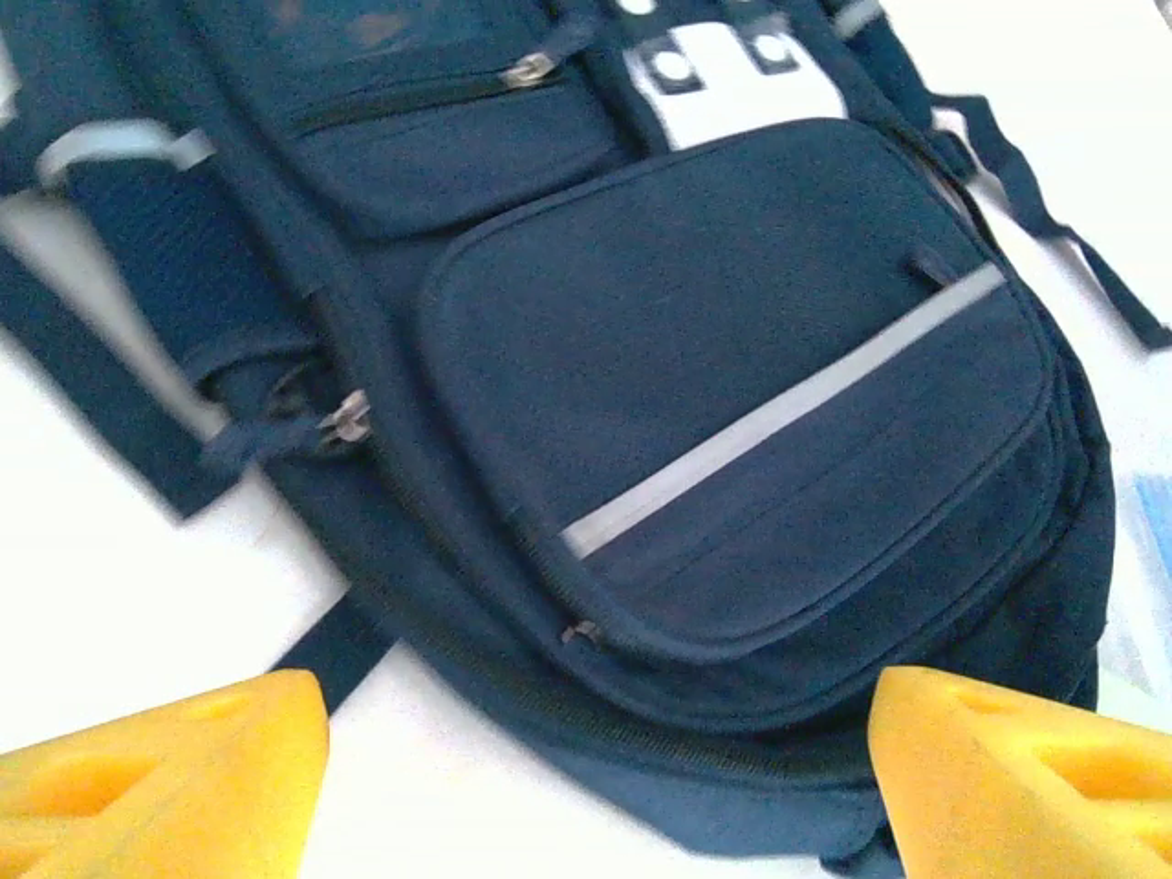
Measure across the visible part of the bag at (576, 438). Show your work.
Actual size ≈ 38.0 cm
Edges: (107, 438), (1105, 438)
Size in pixels = 1105 − 107 = 998 px
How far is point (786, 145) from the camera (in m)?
0.291
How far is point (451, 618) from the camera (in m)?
0.206
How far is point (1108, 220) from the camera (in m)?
0.461
